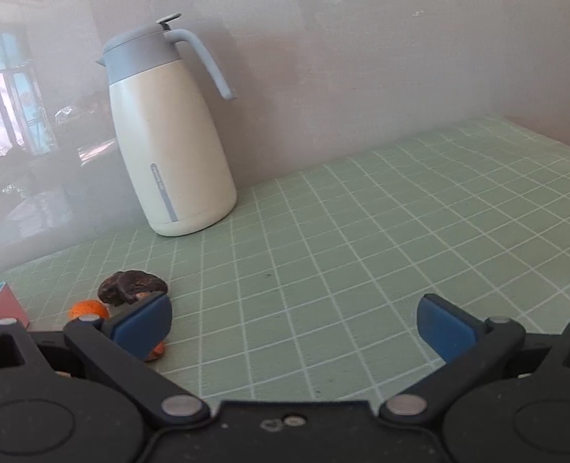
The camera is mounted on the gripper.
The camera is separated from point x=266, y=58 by 0.507 metres.
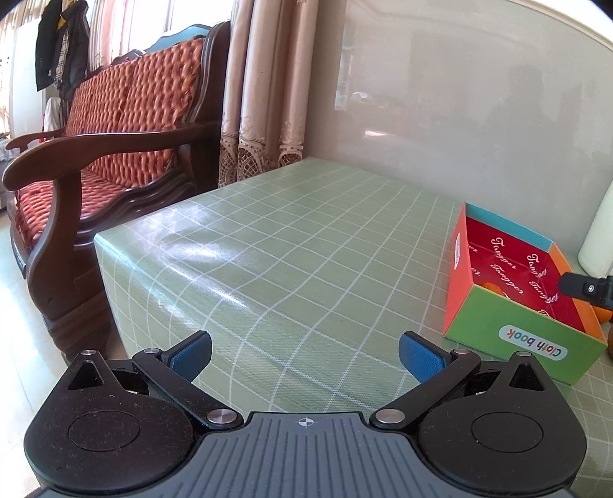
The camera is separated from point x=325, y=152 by 0.693 metres.
